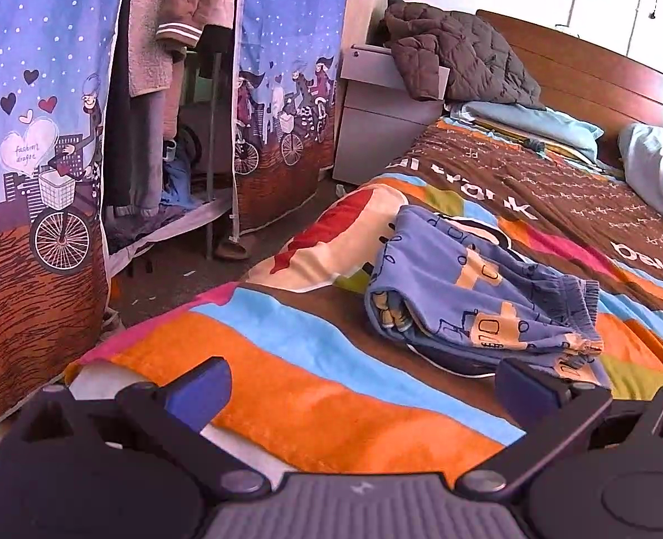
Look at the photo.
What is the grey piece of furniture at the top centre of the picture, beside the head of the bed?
A nightstand

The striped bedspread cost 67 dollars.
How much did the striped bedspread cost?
The striped bedspread cost 67 dollars.

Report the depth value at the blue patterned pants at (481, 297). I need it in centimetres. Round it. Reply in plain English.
It's roughly 33 cm from the lens.

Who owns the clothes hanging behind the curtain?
I can't tell from the photo who owns those clothes.

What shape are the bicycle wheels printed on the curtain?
The bicycle wheels are round.

